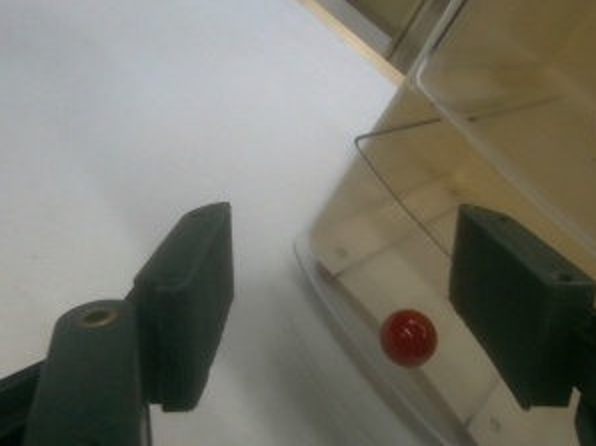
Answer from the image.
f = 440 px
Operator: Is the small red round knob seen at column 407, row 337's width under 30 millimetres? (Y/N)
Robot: Y.
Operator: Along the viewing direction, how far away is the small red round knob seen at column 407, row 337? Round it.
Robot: I'd say 13 centimetres.
